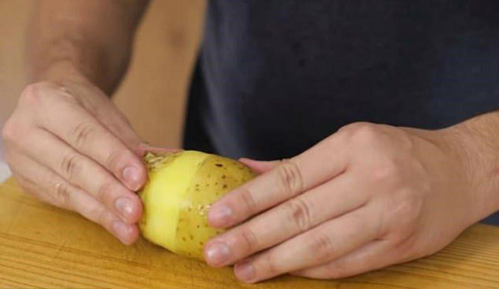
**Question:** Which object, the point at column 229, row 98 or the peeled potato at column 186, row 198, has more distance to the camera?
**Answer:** point at column 229, row 98

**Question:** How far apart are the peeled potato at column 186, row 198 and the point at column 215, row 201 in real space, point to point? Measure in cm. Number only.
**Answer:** 2

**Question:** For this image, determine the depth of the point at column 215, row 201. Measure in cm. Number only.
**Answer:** 63

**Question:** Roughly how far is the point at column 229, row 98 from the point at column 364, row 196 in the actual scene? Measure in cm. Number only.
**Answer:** 29

